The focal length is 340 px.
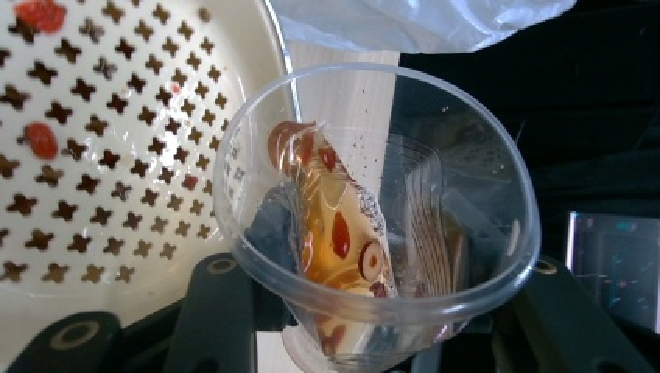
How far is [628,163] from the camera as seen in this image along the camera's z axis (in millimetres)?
1625

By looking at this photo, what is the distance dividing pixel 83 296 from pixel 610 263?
5.645ft

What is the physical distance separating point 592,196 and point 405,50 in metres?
1.991

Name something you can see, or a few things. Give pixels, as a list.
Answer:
- clear plastic cup (467, 193)

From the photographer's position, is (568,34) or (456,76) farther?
(456,76)

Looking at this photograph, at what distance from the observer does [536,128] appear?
1.557 meters

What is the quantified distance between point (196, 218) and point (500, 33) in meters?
0.202

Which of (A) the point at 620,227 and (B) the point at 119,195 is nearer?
(B) the point at 119,195

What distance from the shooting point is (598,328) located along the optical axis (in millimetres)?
54

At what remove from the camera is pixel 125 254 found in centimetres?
12.9

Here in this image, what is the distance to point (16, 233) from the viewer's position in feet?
0.339

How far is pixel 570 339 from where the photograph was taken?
51mm

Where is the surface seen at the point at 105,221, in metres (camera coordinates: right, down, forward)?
(-0.082, 0.013, 0.123)

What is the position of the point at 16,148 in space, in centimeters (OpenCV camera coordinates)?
(-9.5, -1.1, 10.2)

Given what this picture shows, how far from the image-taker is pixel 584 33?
124.9 centimetres

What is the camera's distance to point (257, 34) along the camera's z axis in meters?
0.153

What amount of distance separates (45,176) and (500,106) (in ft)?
5.632

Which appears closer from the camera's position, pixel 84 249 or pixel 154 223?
pixel 84 249
